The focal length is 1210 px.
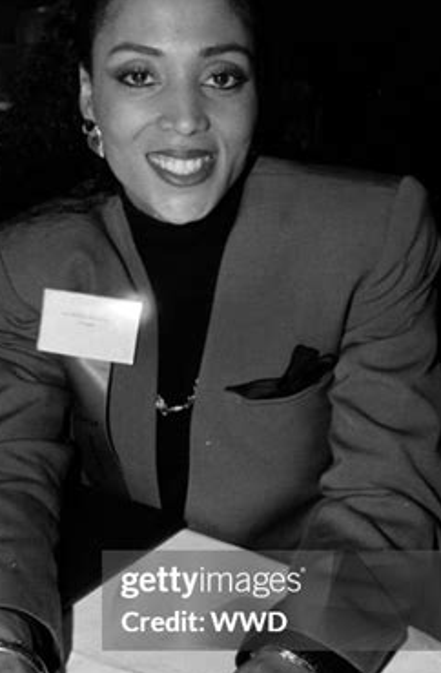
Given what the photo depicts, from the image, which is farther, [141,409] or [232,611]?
[141,409]

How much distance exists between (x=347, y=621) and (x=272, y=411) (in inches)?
15.2

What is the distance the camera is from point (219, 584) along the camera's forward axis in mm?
1207

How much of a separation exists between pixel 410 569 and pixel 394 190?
46 cm

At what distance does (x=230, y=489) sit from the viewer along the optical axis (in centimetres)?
145

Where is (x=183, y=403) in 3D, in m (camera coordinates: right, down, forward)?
(-0.05, 0.08, 1.46)

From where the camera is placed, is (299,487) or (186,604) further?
(299,487)

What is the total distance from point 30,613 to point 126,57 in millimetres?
634

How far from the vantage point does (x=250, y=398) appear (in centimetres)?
142

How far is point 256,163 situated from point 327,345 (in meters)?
0.25

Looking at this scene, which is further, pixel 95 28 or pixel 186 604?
pixel 95 28

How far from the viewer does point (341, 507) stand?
4.18 feet

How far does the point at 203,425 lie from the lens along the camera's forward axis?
143cm

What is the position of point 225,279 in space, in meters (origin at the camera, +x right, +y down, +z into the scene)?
(0.01, -0.07, 1.42)

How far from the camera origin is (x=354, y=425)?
1.34 meters

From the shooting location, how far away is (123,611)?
45.5 inches

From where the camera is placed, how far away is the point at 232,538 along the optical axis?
4.84 feet

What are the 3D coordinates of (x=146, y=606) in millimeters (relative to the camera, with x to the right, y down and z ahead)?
(-71, 260, 1159)

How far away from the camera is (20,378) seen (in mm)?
1423

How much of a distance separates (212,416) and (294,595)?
33cm

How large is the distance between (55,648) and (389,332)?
1.80 ft
